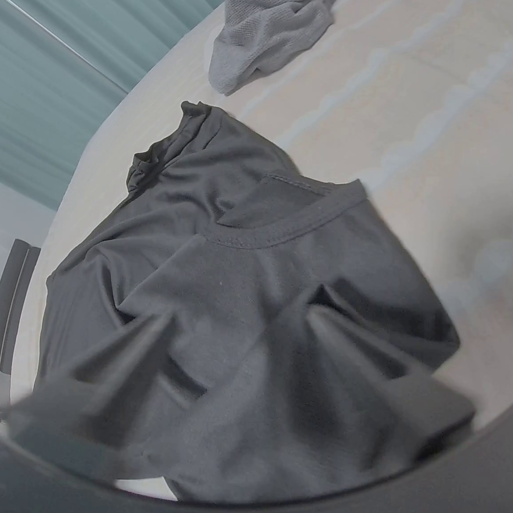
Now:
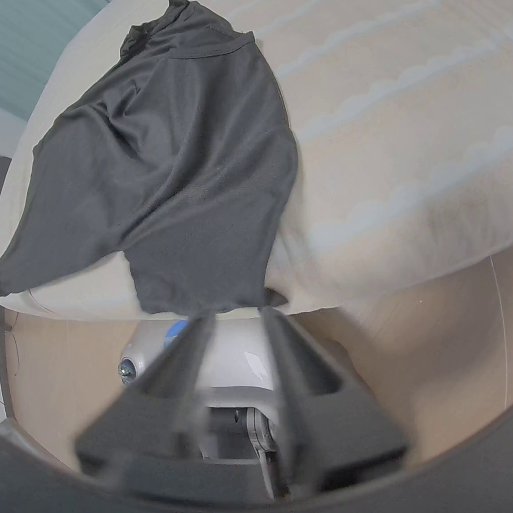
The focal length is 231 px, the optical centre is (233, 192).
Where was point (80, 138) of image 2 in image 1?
[88, 311]
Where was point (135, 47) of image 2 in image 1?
[145, 182]
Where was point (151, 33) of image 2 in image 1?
[163, 161]
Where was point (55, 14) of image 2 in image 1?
[75, 107]
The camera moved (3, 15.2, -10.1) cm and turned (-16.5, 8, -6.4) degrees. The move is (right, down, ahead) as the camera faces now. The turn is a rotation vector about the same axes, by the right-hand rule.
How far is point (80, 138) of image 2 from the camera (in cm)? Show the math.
In image 1: (88, 311)
Lens distortion: too large to triangulate
Depth ≈ 35.4 cm
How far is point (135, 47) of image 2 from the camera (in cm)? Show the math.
In image 1: (145, 182)
Lens distortion: too large to triangulate
Depth ≈ 35.7 cm
